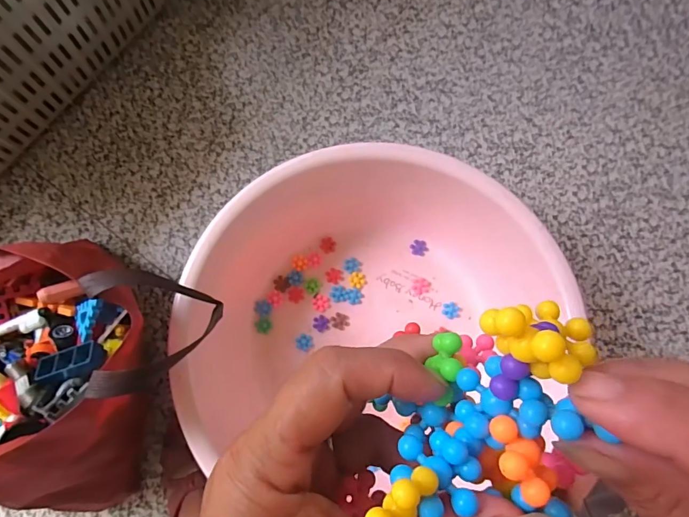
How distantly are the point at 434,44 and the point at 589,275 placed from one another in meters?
0.498

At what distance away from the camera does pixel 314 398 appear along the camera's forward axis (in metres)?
0.120

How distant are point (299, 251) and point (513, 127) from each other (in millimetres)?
444

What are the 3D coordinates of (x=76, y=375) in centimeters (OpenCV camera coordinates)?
(-29.0, 12.7, 43.9)

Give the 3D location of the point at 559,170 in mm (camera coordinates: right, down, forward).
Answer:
(372, -151, 746)

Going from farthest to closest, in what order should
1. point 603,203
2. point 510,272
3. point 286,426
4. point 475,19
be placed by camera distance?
point 475,19
point 603,203
point 510,272
point 286,426

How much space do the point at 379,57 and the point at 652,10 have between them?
535 millimetres

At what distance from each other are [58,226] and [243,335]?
38.7 cm

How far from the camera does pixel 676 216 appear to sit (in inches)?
28.67

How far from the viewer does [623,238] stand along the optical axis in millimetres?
715

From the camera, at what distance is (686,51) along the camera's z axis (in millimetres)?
815

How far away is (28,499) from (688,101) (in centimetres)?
120.0

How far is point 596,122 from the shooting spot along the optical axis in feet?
2.531

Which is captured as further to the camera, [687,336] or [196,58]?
[196,58]

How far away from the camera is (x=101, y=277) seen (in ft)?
1.319

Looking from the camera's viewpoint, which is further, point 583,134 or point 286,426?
point 583,134

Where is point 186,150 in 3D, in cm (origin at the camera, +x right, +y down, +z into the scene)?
(-28.2, -19.1, 74.7)

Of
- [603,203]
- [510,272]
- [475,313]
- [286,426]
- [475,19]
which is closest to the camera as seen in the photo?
[286,426]

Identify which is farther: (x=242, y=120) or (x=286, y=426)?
(x=242, y=120)

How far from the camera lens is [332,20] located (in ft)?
2.671

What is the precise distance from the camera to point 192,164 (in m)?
0.739

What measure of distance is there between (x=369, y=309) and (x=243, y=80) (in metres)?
0.478

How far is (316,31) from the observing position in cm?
80.8
